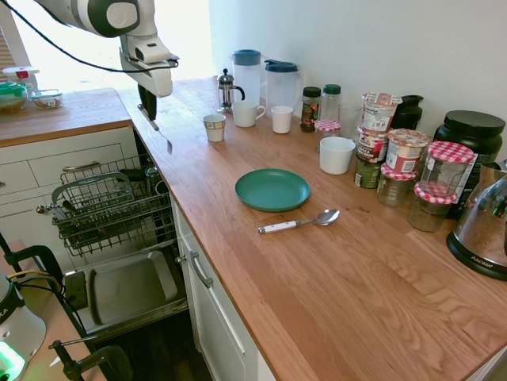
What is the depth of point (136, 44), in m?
0.679
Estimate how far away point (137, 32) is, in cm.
67.3
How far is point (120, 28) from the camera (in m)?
0.610
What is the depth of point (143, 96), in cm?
80.7
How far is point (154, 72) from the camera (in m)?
0.688
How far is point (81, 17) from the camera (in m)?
0.586
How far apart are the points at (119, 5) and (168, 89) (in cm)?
18.7
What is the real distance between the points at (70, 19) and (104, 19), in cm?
8.8
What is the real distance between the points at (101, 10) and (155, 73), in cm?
15.2
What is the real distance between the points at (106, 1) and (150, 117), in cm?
30.5
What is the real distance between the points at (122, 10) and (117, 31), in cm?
3.9
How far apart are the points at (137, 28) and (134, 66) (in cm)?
10.9
